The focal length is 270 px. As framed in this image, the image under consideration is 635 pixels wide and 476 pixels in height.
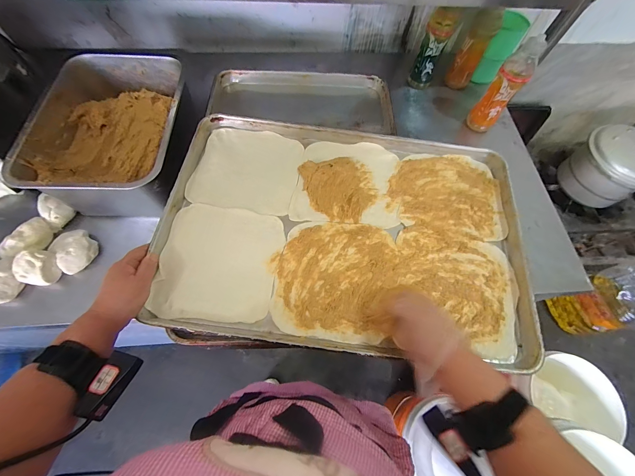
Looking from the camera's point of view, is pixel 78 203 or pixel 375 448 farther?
pixel 78 203

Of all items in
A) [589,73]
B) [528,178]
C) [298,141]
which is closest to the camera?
[298,141]

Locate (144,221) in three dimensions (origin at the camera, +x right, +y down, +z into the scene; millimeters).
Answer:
(-387, -37, 615)

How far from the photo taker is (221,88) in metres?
0.66

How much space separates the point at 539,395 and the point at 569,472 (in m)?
0.98

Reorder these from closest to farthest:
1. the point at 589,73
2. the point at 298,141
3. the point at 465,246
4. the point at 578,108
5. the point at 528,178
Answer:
the point at 465,246 < the point at 298,141 < the point at 528,178 < the point at 589,73 < the point at 578,108

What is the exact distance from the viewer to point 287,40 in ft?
2.88

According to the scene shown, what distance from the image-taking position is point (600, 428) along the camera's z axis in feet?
3.09

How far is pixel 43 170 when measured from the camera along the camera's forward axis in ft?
1.72

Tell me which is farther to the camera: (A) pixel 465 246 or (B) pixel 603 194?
(B) pixel 603 194

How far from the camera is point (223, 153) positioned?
54.0 cm

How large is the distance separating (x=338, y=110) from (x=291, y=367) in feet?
3.54

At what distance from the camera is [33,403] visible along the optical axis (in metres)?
0.29

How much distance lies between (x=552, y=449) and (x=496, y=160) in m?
0.47

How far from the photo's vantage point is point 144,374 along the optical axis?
3.761ft

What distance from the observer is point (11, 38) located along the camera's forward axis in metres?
0.80

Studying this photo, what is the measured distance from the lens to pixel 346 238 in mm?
476

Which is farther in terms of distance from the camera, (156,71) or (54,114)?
(156,71)

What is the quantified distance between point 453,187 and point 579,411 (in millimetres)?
1113

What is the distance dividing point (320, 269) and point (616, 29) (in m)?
1.32

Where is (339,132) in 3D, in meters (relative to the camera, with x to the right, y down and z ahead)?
(0.044, -0.211, 0.549)

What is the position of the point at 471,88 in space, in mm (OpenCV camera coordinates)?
(458, -447, 818)

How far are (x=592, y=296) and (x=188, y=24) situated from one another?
188.4cm
